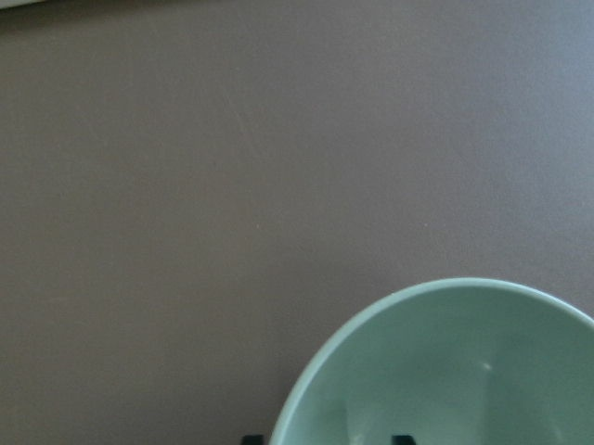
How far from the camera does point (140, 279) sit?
182mm

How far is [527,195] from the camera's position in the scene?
0.697ft

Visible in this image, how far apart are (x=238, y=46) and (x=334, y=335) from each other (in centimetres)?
15.0

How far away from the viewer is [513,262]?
0.202 metres

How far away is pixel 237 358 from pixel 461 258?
0.110 m

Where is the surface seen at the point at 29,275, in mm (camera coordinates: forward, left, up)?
(178, 111, -21)

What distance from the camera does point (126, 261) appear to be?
0.604 feet

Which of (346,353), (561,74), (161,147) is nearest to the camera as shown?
(346,353)

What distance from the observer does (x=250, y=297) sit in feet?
0.607

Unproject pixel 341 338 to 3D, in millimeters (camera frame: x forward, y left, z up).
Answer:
(164, -17, -43)

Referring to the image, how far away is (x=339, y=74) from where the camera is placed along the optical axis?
8.70 inches

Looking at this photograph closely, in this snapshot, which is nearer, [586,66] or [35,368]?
[35,368]

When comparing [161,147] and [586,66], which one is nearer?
[161,147]

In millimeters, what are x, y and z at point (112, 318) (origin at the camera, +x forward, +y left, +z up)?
(177, 76, -38)

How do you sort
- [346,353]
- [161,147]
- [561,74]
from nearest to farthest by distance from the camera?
[346,353], [161,147], [561,74]

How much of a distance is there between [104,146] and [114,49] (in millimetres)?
52

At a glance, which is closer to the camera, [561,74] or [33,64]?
[33,64]

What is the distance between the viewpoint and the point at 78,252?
0.601ft

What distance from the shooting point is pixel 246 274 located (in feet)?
0.616

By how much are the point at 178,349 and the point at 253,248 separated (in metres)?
0.052

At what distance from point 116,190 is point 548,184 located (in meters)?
0.207

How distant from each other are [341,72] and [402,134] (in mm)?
45

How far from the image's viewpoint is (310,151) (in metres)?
0.207
